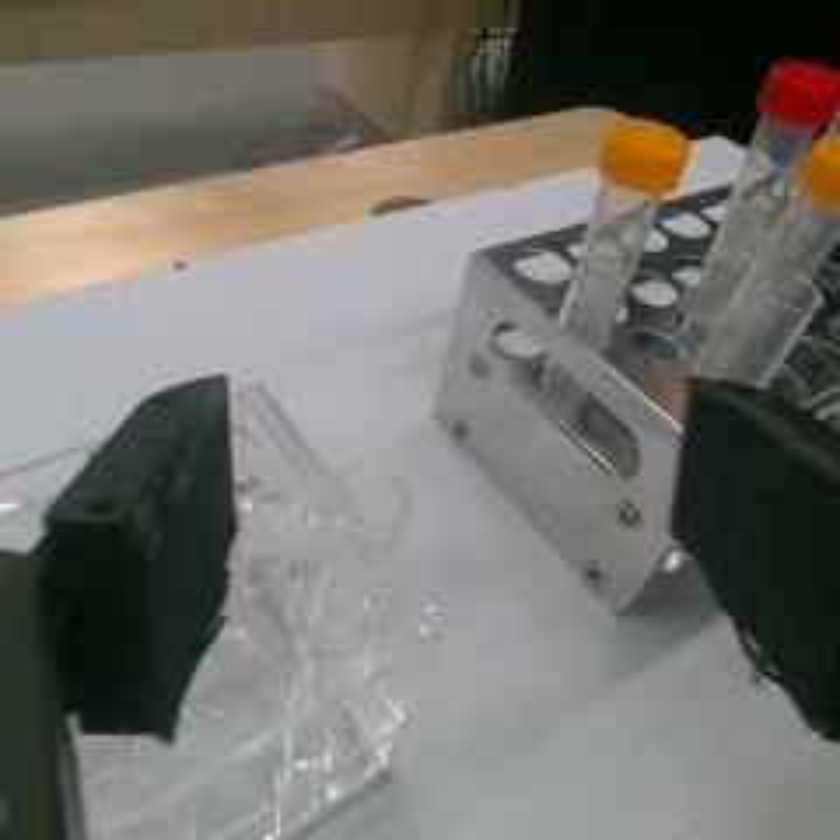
### Direction check: does moving the red cap located at x=796, y=96 to the orange cap located at x=642, y=155 mean going left or right in the image?
left

### From what you can see, is the red cap located at x=796, y=96 too wide to fit between fingers opened to 0.05 m?
No.

